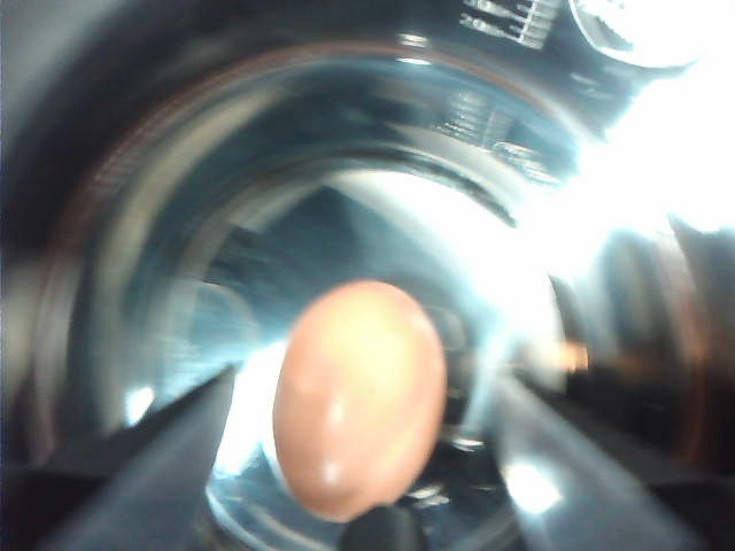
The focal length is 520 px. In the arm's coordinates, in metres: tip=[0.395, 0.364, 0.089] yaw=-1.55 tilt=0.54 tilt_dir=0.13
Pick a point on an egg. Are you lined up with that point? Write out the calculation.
Egg: pixel (360, 398)
Going straight down, the gripper lands at: (376, 373)
Gap right in the image: about -0.002 m
Gap up in the image: about -0.006 m
Image right, in the arm's axes = (cos(yaw), sin(yaw)) = (cos(-1.55), sin(-1.55)) = (0.021, -1.000)
Image up, in the arm's axes = (-sin(yaw), cos(yaw)) = (1.000, 0.021)
Move = gap right * image right + gap up * image up = -0.002 * (0.021, -1.000) + (-0.006) * (1.000, 0.021) = (-0.006, 0.002) m
Target = tip + move = (0.395, 0.364) + (-0.006, 0.002) = (0.389, 0.366) m
Distance to move = sqrt((-0.006)^2 + 0.002^2) = 0.006 m
Lined up (within 0.02 m)? 0.006 < 0.02, so yes
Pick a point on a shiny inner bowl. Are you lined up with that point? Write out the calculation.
Shiny inner bowl: pixel (207, 230)
Going straight down, the gripper lands at: (376, 373)
Gap right in the image: about -0.060 m
Gap up in the image: about 0.046 m
Image right, in the arm's axes = (cos(yaw), sin(yaw)) = (cos(-1.55), sin(-1.55)) = (0.021, -1.000)
Image up, in the arm's axes = (-sin(yaw), cos(yaw)) = (1.000, 0.021)
Move = gap right * image right + gap up * image up = -0.060 * (0.021, -1.000) + 0.046 * (1.000, 0.021) = (0.045, 0.061) m
Target = tip + move = (0.395, 0.364) + (0.045, 0.061) = (0.440, 0.425) m
Distance to move = sqrt(0.045^2 + 0.061^2) = 0.076 m
Lined up (within 0.02 m)? 0.076 >= 0.02, so no
